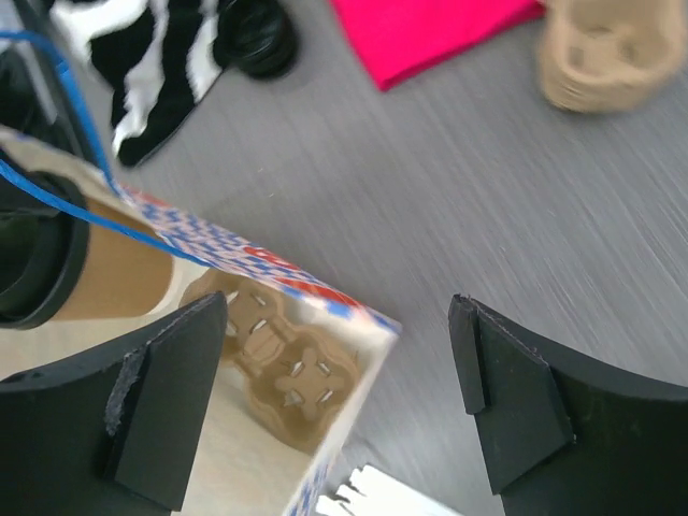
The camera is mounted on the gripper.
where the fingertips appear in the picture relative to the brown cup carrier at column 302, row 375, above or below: above
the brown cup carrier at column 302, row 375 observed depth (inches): 17
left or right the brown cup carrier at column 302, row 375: left
